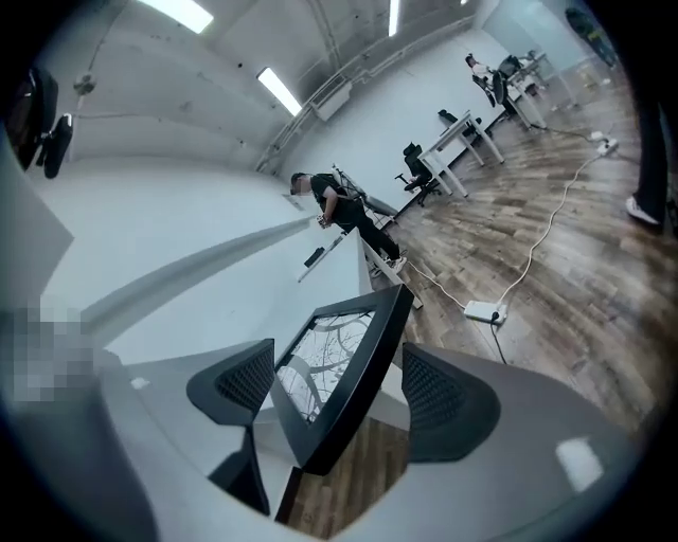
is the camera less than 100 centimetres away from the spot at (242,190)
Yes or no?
no
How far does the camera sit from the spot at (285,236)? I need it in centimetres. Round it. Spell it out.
two hundred thirty centimetres
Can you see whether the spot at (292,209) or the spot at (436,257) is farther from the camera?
the spot at (292,209)
